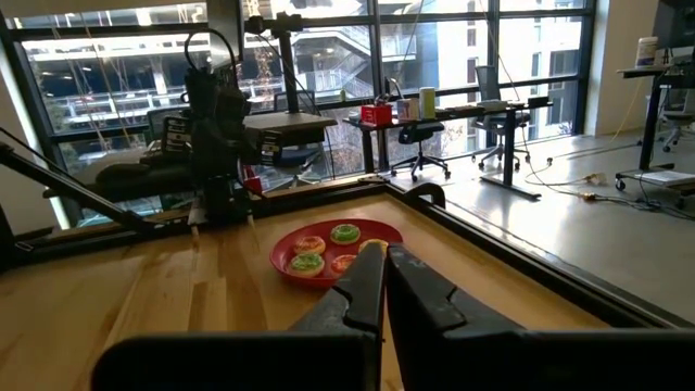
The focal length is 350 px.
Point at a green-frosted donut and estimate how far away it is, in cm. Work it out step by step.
Pixel: (345, 231)
Edge pixels: (330, 234), (359, 234)
Size in the image = 359 - 330 = 29 px
Physical size ≈ 4.8 cm
Depth = focal length · physical size / size in the image = 350 · 4.8 / 29 = 57.9 cm
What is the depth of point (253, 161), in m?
0.556
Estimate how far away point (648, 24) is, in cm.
382.7
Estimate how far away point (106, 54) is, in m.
2.699
